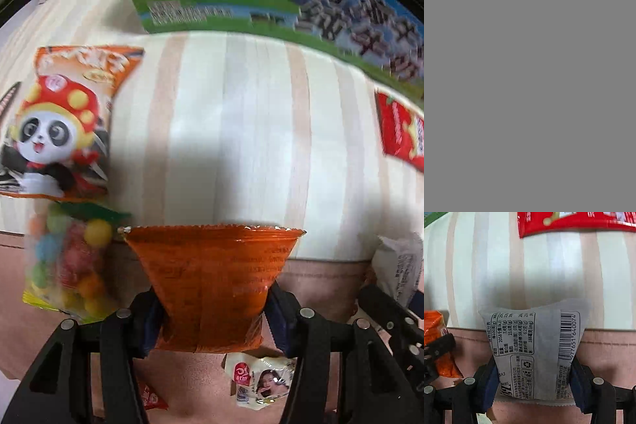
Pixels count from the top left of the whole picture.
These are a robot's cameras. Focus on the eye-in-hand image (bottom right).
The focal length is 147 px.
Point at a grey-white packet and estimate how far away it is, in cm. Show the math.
Pixel: (534, 350)
Edge pixels: (489, 343), (576, 351)
Apparent size = √((576 − 489)² + (351 − 343)²) = 87 px
Physical size ≈ 6.0 cm
Depth = focal length × physical size ÷ apparent size = 147 × 6.0 ÷ 87 = 10.1 cm
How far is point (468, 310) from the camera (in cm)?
12.3
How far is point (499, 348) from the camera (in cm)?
10.0
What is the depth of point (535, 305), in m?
0.108
